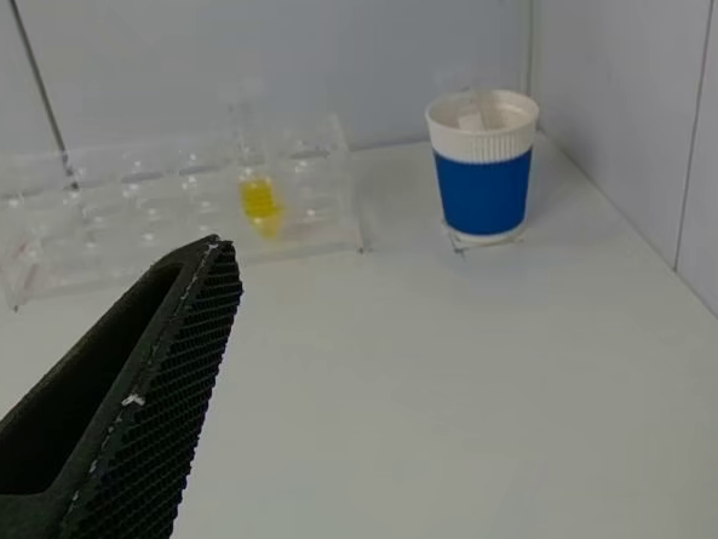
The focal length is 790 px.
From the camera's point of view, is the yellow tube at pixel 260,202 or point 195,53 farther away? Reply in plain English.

Looks like point 195,53.

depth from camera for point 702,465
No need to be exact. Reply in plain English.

The depth is 363 mm.

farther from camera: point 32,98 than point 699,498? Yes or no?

yes

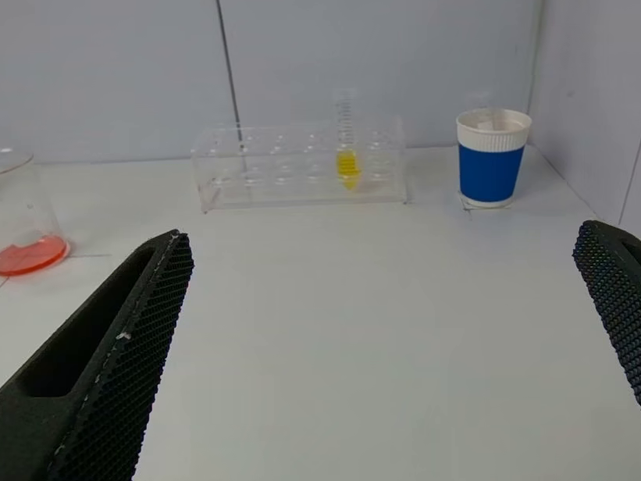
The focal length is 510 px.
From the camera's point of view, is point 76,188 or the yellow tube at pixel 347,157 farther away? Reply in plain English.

Looks like point 76,188.

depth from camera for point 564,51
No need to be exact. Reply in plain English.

The depth is 585 mm.

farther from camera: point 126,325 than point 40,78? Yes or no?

no

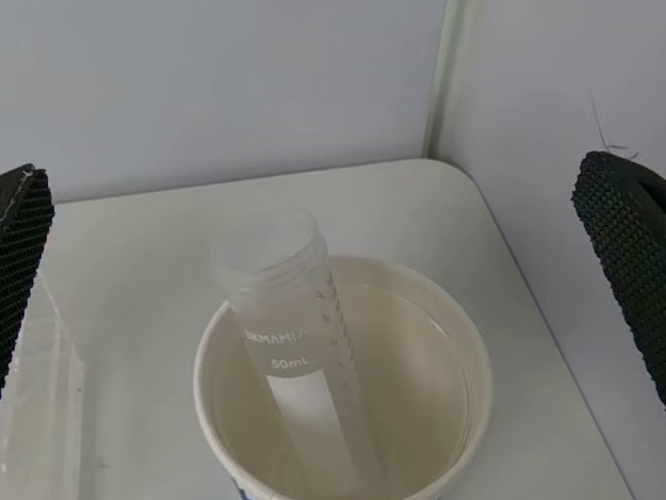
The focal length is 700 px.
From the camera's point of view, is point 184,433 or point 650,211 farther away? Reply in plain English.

Looks like point 184,433.

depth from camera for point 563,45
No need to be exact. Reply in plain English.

The depth is 248 mm.

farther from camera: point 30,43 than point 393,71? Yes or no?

no

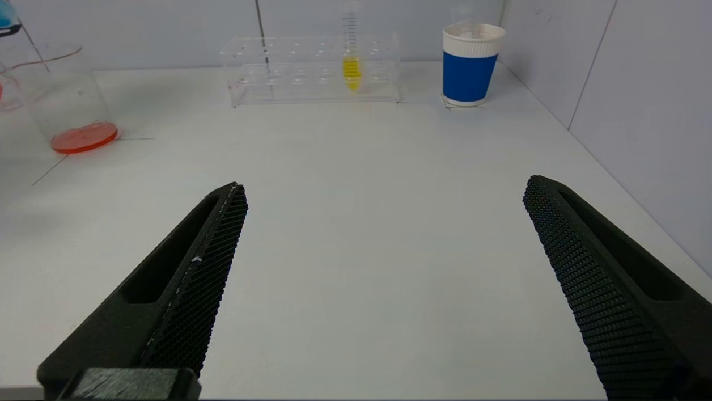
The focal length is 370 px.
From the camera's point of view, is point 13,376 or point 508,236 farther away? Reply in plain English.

Looks like point 508,236.

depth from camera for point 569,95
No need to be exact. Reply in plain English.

The depth is 439 mm.

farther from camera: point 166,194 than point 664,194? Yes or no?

yes

